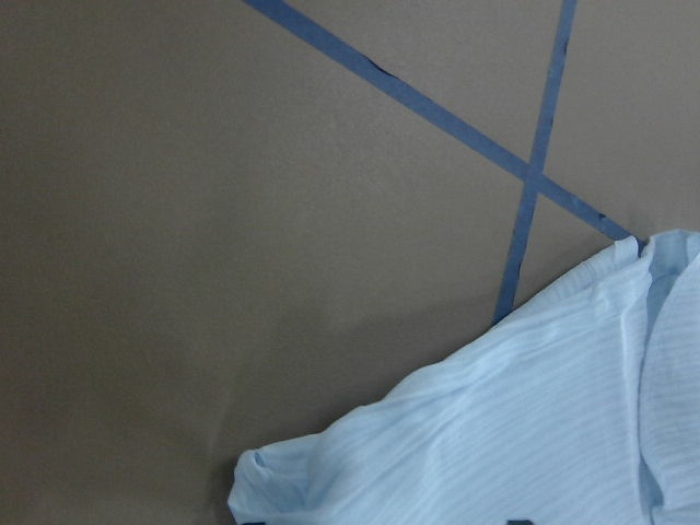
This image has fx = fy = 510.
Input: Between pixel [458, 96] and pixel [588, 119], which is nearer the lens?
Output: Pixel [458, 96]
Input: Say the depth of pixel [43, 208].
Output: ~150 millimetres
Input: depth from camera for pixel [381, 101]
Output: ~212 millimetres
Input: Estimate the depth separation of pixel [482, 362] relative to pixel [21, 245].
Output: ~64 millimetres
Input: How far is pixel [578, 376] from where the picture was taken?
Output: ~240 millimetres
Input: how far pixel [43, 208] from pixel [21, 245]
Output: ~12 millimetres
